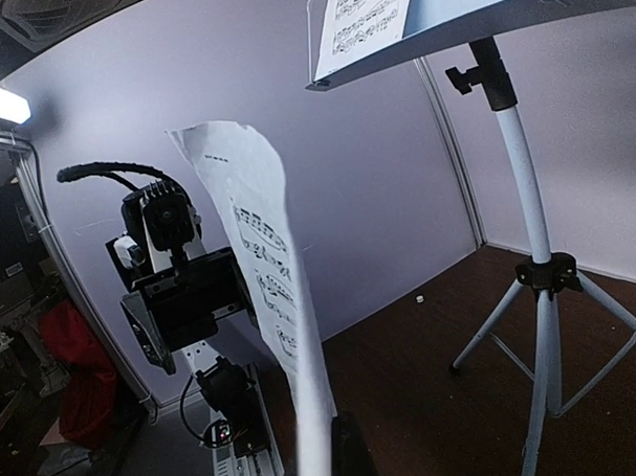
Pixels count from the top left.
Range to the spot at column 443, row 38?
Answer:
The spot at column 443, row 38 sits about 0.182 m away.
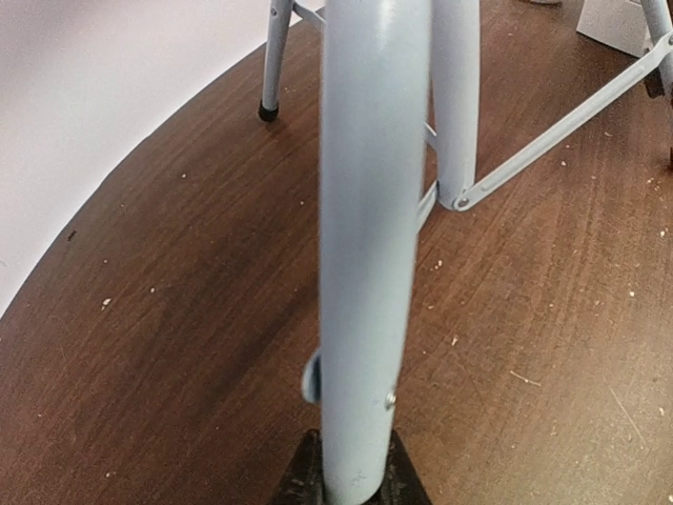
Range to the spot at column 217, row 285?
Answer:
The spot at column 217, row 285 sits about 0.236 m away.
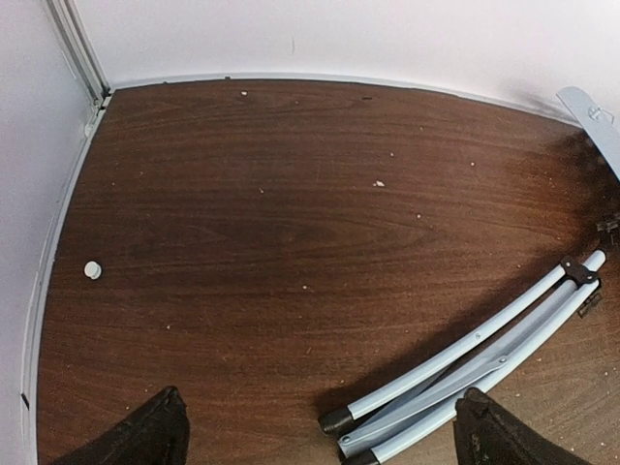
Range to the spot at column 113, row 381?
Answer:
The spot at column 113, row 381 sits about 0.238 m away.
